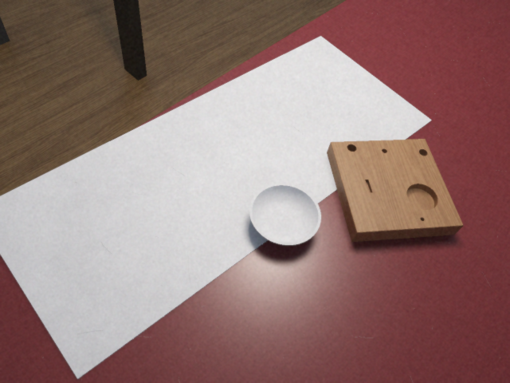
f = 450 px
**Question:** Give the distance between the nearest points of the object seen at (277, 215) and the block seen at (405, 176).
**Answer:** 37 millimetres

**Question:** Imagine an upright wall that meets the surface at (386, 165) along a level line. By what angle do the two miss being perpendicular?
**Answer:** 0 deg

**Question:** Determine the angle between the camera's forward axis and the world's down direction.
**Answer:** 35 deg

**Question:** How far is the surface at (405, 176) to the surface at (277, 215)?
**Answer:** 174 millimetres

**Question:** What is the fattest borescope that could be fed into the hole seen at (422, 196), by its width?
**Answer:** 39 millimetres

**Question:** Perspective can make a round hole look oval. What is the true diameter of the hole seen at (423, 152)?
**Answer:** 12 millimetres

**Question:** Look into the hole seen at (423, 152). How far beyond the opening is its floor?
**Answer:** 9 millimetres

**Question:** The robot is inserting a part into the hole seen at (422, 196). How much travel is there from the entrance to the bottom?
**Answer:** 10 millimetres

